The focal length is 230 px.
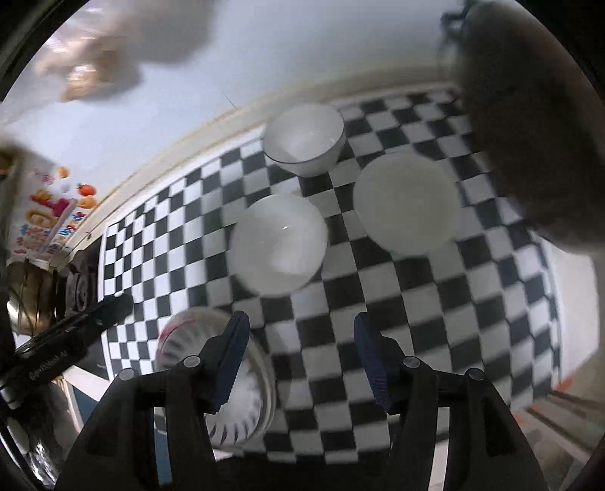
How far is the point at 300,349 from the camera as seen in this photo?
0.274 metres

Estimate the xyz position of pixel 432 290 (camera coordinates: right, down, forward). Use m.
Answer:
(0.154, 0.040, 0.241)

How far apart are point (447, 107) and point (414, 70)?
0.296 ft

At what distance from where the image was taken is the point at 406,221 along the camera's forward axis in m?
0.205

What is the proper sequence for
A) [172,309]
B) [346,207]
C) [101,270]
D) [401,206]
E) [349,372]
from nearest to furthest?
1. [401,206]
2. [349,372]
3. [346,207]
4. [172,309]
5. [101,270]

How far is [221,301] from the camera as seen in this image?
1.061 feet

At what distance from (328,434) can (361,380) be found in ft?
0.304

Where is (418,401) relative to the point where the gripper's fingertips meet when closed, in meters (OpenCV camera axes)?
(0.035, 0.007, -0.075)

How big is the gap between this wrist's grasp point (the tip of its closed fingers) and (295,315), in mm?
161

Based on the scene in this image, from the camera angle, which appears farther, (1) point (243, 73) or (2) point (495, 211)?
(1) point (243, 73)

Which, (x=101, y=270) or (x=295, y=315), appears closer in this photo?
(x=295, y=315)

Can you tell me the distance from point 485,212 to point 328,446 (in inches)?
14.69

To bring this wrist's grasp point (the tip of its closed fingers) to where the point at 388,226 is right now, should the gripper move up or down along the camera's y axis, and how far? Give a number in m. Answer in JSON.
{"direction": "up", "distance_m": 0.065}

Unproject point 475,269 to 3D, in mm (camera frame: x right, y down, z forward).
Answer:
(214, 16, 226)

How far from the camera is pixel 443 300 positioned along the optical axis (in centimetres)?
23.4

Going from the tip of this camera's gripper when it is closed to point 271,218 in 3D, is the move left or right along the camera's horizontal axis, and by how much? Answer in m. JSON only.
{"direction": "left", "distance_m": 0.035}

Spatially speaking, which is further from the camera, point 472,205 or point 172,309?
point 172,309

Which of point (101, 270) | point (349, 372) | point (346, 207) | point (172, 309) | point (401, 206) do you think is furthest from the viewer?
point (101, 270)

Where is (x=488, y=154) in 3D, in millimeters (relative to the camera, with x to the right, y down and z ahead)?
(275, -149, 234)

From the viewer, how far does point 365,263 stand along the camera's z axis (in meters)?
0.273

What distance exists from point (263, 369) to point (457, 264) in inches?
10.24

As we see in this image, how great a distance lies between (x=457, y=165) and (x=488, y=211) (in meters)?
0.077

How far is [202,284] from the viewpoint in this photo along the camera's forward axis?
34.0 centimetres

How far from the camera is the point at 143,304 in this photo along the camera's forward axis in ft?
1.251

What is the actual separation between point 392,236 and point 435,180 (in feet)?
0.260

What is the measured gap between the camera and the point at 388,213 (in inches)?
8.33

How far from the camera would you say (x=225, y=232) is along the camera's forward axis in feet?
1.138
